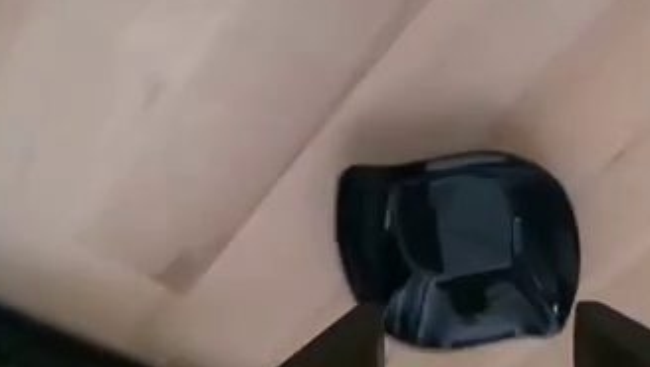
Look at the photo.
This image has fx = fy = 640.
1. Do you think point (x=324, y=362) or point (x=260, y=298) is closer to the camera?
point (x=324, y=362)
2. What's the depth to point (x=389, y=36) (inches)?
approx. 8.4 inches
3. If you measured straight from point (x=308, y=217) to point (x=173, y=205) with a ruler, what would you get (inches)?
approx. 1.9 inches
4. Point (x=506, y=346) and point (x=173, y=205): which of them is farther from the lens?
point (x=506, y=346)
5. Estimate depth: point (x=117, y=76). Answer in inches.
approx. 8.8 inches
6. I'd like the distance from the camera to point (x=308, y=217). Answer in inches.
approx. 9.9 inches
7. What's the straight distance from point (x=506, y=346) over to point (x=117, y=76) (inches)?
approx. 7.8 inches
